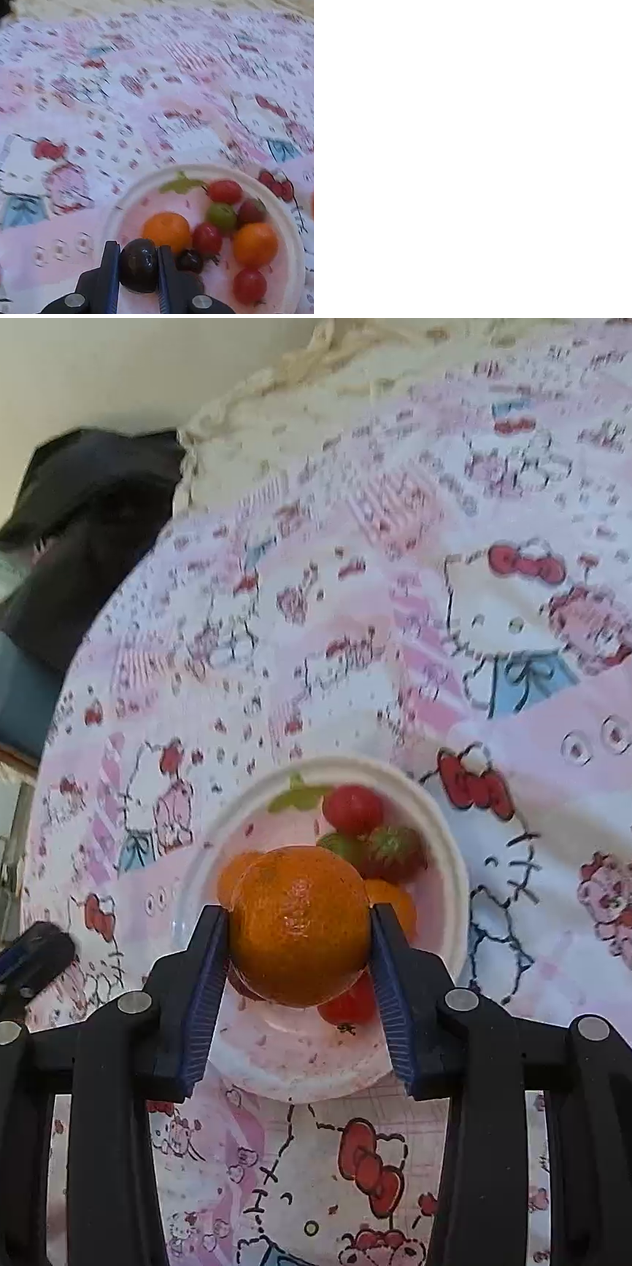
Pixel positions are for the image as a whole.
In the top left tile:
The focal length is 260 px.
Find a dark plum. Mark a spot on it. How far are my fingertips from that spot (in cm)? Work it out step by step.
Where the fingertips would meet: pixel (136, 253), depth ≈ 13.1 cm
Dark plum: pixel (138, 271), depth ≈ 10.4 cm
Forward = object depth − fingertip depth = 10.4 − 13.1 = -2.7 cm
Right of the fingertips ≈ 0.1 cm
Down from the fingertips ≈ 0.0 cm
Distance = √(forward² + right² + down²) = √((-2.7)² + 0.1² + 0.0²) = 2.7 cm
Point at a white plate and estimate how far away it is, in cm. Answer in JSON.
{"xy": [297, 253], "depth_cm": 21.4}
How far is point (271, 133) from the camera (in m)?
0.32
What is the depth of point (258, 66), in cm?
42.1
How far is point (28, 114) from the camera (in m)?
0.33
